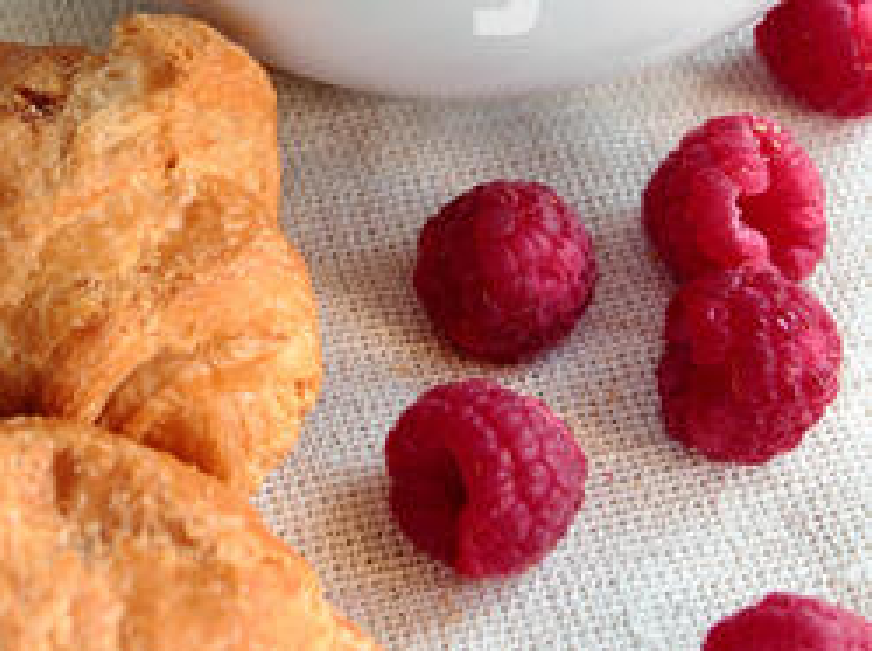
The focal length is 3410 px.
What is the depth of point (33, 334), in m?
0.327
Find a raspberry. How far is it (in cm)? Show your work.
Pixel: (485, 477)
Opposite edges: (400, 418), (562, 533)
Apparent span = √((562 - 400)² + (533 - 418)²) = 199 px
Real span ≈ 1.9 cm
Depth = focal length × real span / apparent span = 3410 × 1.9 / 199 = 32.6 cm
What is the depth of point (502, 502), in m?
0.323
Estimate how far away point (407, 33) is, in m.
0.351
